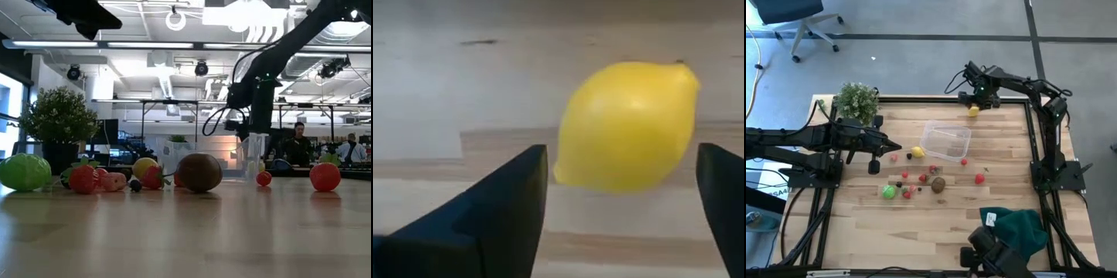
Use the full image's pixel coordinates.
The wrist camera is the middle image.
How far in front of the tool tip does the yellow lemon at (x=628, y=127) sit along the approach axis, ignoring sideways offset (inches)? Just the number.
1.0
